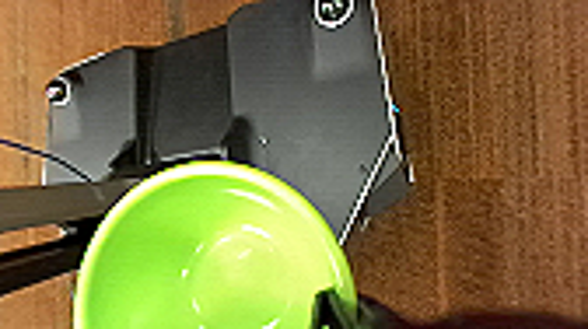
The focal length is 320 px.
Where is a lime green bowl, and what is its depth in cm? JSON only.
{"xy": [215, 253], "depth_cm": 17.0}
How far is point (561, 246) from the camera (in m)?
0.598
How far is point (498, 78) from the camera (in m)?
0.626
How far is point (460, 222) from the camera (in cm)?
64.6
